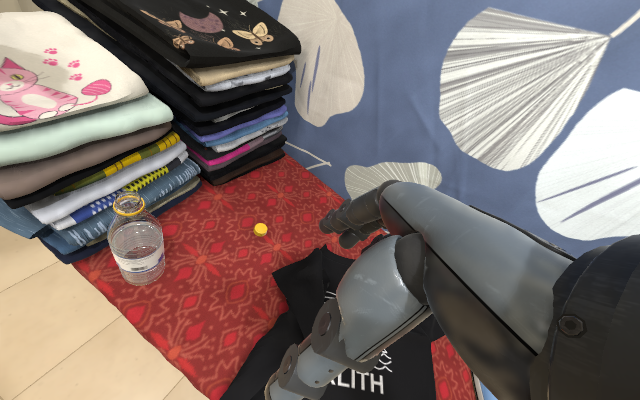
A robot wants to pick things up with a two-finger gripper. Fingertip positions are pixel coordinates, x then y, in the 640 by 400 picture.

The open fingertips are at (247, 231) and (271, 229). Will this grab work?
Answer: Yes

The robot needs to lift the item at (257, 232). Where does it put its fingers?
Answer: [[249, 225], [271, 234]]

